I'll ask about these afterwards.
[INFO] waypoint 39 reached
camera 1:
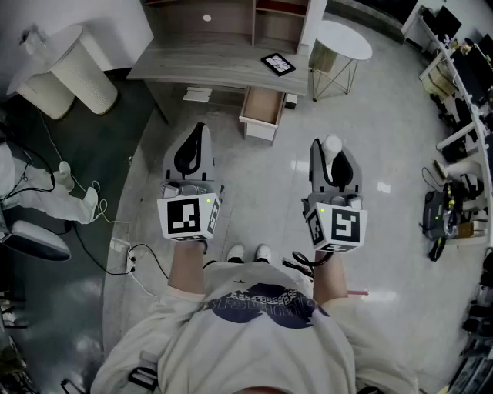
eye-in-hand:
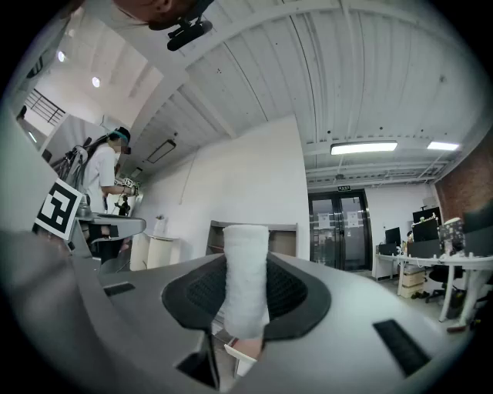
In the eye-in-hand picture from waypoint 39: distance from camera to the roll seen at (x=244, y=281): 0.09 metres
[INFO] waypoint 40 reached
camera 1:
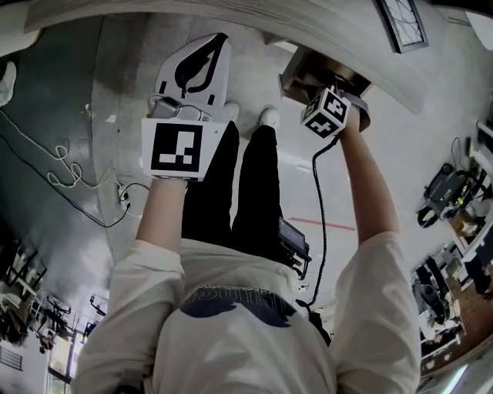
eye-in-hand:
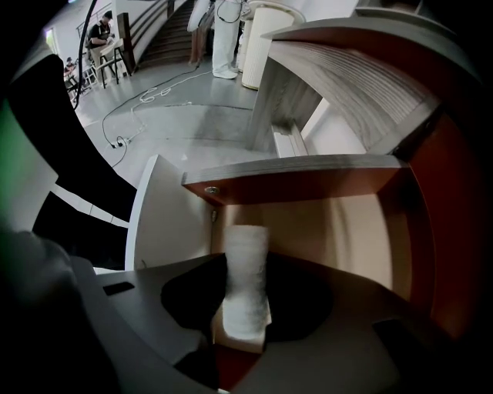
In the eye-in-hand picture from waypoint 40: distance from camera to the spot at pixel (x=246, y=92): 0.75 metres
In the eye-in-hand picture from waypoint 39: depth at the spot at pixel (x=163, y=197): 2.32 metres
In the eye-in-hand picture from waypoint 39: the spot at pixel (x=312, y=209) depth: 3.49 metres
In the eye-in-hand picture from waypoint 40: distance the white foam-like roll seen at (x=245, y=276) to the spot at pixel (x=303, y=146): 0.60 metres
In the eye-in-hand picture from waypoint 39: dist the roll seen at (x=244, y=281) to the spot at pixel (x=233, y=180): 1.42 metres
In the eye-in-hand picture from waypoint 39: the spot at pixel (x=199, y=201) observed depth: 1.63 metres
